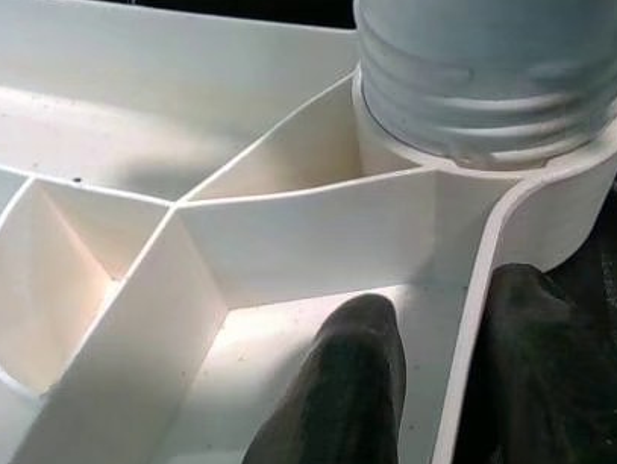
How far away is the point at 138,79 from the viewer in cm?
18.6

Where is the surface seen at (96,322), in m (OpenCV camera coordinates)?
(-0.034, 0.015, 0.104)

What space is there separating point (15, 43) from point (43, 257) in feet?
0.299

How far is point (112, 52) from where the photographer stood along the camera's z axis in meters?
0.177

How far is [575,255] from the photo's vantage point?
12.0 centimetres

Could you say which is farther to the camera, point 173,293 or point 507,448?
point 173,293

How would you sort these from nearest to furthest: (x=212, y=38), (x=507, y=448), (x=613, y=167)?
(x=507, y=448) < (x=613, y=167) < (x=212, y=38)

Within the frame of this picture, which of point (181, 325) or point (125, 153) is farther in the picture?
point (125, 153)

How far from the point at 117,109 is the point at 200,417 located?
11.0 centimetres

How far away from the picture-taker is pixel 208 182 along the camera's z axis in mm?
123

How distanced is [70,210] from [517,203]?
0.091 metres

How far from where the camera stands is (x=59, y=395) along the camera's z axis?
9.8cm

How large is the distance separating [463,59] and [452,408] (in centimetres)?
4.9

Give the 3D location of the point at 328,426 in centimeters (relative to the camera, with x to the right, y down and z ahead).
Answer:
(0.2, 2.0, 6.3)

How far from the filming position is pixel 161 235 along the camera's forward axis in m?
0.117

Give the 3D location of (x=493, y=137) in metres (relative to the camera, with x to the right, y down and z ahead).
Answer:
(0.029, -0.015, 0.095)

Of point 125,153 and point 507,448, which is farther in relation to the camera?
point 125,153

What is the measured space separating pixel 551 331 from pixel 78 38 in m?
0.155

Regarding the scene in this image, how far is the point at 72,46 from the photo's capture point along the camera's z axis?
0.595 feet

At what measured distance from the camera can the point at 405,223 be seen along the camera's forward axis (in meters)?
0.113

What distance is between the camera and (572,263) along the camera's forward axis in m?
0.120

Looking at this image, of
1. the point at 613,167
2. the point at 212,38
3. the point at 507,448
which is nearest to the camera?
the point at 507,448

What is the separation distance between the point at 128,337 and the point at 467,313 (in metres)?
0.061
